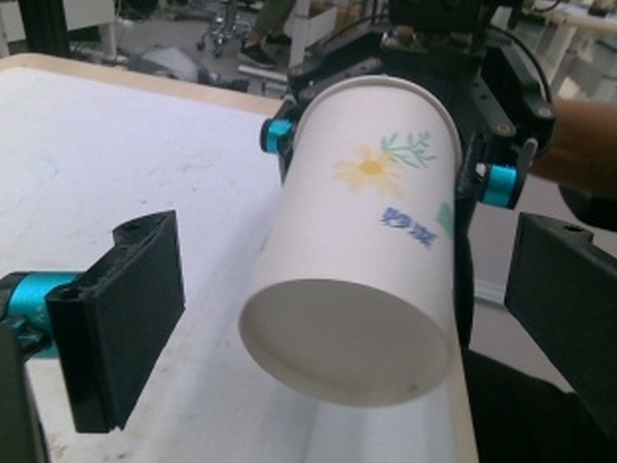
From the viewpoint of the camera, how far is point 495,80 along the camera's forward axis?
20.2 centimetres

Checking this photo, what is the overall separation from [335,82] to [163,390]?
16.5 cm

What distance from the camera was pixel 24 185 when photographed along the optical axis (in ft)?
1.05

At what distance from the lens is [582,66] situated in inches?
107.00

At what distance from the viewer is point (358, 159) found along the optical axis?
11.8 cm

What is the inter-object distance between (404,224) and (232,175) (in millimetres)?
295

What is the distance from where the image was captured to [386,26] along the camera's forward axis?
22.2cm

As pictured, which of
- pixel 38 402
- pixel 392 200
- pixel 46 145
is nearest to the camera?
pixel 392 200

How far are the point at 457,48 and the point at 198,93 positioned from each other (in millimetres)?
421

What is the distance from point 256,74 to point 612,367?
2.77 metres

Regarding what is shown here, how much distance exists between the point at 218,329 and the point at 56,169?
0.21 meters

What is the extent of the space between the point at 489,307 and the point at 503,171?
1140mm

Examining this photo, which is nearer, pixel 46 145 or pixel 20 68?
pixel 46 145

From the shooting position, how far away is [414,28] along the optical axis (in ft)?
0.67

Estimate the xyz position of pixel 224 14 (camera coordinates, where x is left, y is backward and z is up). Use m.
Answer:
(0.632, -3.208, 1.628)

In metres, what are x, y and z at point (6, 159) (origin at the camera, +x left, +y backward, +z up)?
(0.246, -0.347, 0.059)

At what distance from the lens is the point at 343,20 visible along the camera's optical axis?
120.80 inches

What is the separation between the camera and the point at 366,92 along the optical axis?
0.462ft

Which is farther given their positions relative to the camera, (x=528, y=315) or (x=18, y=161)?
(x=18, y=161)

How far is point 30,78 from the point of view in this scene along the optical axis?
1.637ft

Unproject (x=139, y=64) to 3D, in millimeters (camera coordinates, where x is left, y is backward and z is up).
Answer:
(745, -1880, 737)

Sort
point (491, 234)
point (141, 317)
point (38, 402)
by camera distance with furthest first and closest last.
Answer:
point (491, 234)
point (38, 402)
point (141, 317)

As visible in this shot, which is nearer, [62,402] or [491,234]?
[62,402]
